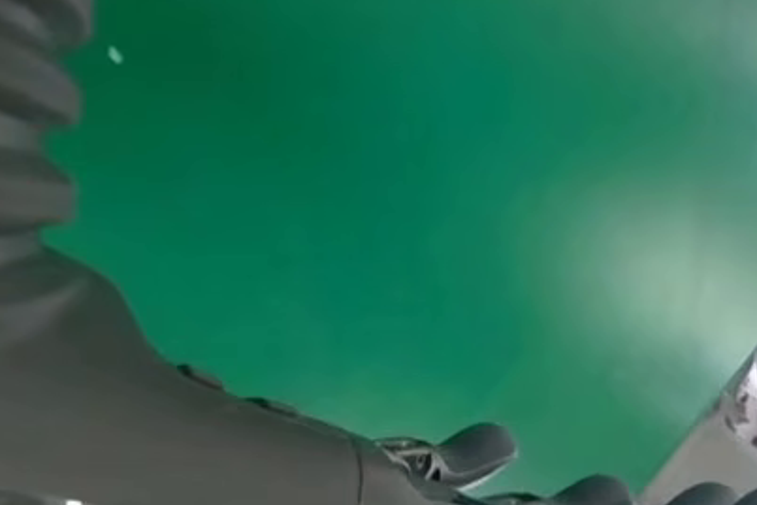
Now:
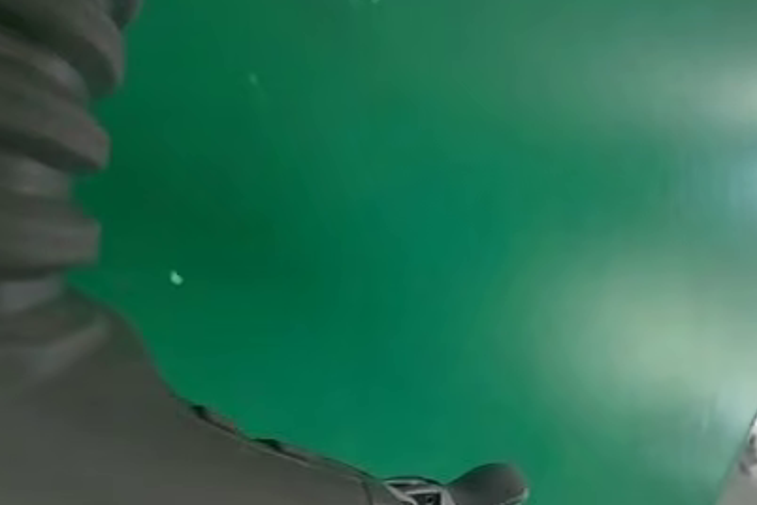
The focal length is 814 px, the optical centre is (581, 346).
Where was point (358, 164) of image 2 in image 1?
[348, 2]
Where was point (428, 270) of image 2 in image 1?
[410, 134]
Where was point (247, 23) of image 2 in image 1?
out of view
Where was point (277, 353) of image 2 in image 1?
[229, 181]
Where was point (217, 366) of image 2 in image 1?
[160, 179]
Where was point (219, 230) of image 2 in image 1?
[180, 35]
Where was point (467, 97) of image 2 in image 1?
out of view
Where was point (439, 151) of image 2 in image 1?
[442, 10]
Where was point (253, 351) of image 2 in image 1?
[202, 172]
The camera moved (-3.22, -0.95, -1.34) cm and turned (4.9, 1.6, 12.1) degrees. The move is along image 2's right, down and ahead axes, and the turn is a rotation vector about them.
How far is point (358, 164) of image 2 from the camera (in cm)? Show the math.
Same point in image 1: (348, 2)
Lens distortion: small
With the camera's turn undone = (348, 2) rotated by (-4.9, -1.6, -12.1) degrees = (272, 135)
Parallax in x = 272 − 358 = -86 px
Pixels from centre = 272 − 581 = -309 px
Depth = (focal length × move right − pixels from centre × move ahead) ÷ parallax = (814 × (-3.22) − (-309) × (-1.34)) ÷ (-86) = (-2621.08 − 414.06) ÷ (-86) = -3035.14 ÷ (-86) = 35.3 cm
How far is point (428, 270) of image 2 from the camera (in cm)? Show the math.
Same point in image 1: (410, 134)
Lens distortion: small
With the camera's turn undone = (410, 134) rotated by (-4.9, -1.6, -12.1) degrees = (356, 247)
Parallax in x = 356 − 428 = -72 px
Pixels from centre = 356 − 581 = -225 px
Depth = (focal length × move right − pixels from centre × move ahead) ÷ parallax = (814 × (-3.22) − (-225) × (-1.34)) ÷ (-72) = (-2621.08 − 301.5) ÷ (-72) = -2922.58 ÷ (-72) = 40.6 cm
